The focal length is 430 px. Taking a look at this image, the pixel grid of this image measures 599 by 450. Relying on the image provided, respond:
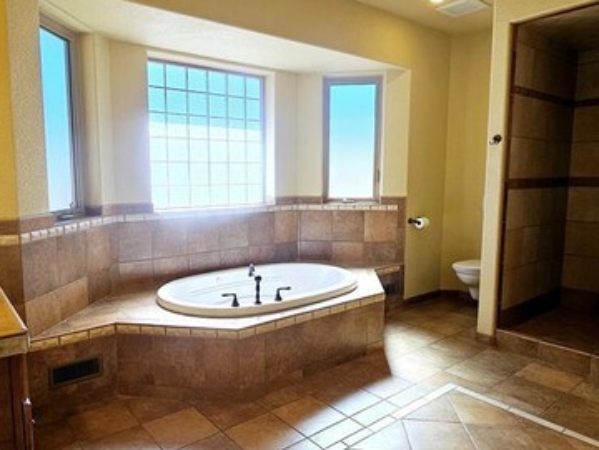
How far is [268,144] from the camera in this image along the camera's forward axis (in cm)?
377

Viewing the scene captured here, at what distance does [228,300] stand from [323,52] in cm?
195

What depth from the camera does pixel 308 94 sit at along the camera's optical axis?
12.5ft

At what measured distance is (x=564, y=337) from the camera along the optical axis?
3094mm

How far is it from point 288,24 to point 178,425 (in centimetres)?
247

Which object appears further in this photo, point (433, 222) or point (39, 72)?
point (433, 222)

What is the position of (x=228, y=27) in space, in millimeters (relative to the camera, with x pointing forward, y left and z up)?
(2559, 438, 1194)

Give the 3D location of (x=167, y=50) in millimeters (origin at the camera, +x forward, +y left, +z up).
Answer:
(3002, 962, 1252)

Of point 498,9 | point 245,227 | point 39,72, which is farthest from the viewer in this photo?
point 245,227

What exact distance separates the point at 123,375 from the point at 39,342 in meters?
0.49

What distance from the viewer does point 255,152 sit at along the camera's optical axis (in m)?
3.76

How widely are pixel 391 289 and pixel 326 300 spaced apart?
1255mm

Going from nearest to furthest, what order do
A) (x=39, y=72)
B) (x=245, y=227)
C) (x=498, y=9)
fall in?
(x=39, y=72)
(x=498, y=9)
(x=245, y=227)

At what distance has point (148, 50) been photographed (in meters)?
2.93

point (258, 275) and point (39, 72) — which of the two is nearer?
point (39, 72)

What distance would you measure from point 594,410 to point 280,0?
293cm

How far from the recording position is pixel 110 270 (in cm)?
281

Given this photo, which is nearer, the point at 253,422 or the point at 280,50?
the point at 253,422

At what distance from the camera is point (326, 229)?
3897 millimetres

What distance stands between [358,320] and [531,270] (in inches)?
59.8

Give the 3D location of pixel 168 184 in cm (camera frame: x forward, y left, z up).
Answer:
(324, 102, 32)

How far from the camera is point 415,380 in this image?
104 inches

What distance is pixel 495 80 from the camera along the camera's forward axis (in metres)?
2.97
